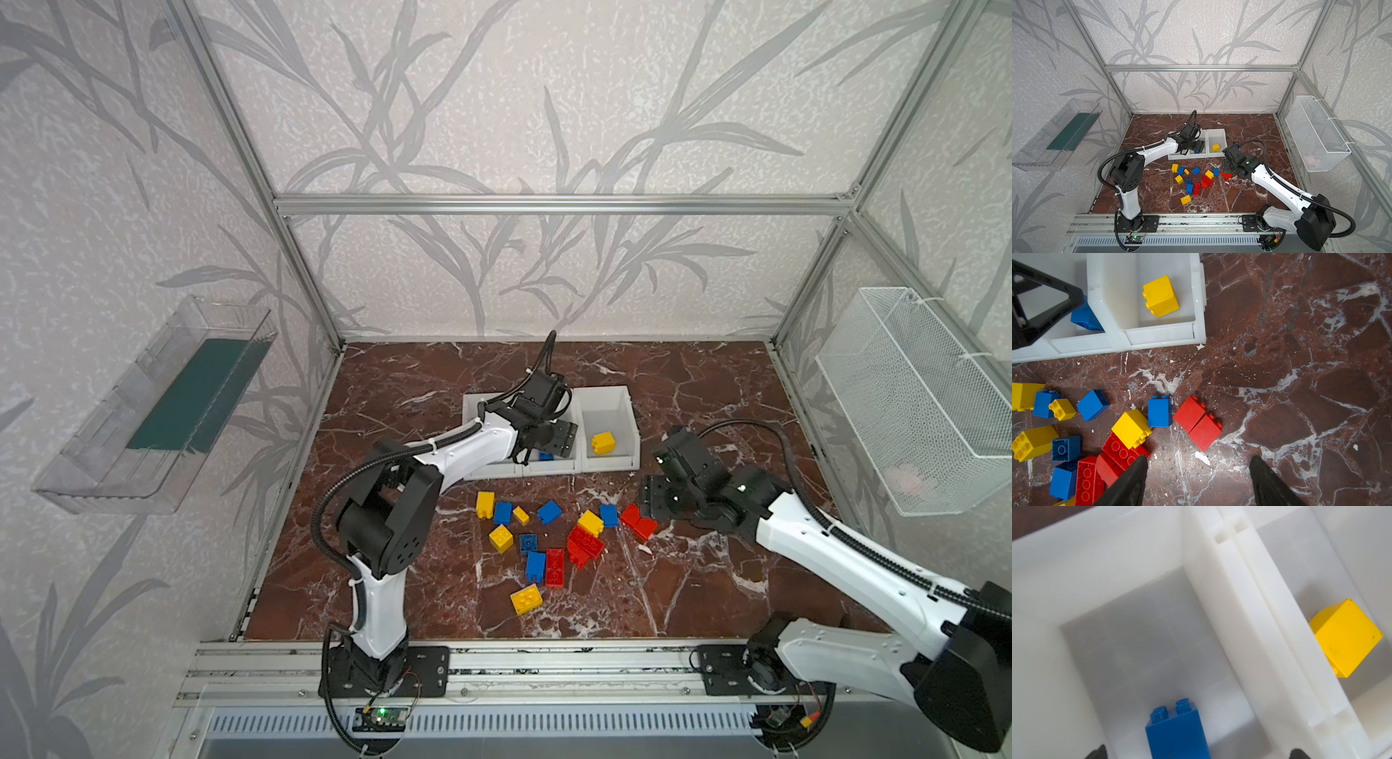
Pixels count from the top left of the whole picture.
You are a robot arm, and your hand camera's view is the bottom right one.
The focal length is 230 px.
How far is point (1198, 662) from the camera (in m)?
0.17
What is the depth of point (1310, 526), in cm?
19.0
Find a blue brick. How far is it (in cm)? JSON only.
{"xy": [1178, 757], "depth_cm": 12.9}
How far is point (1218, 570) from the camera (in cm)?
10.5
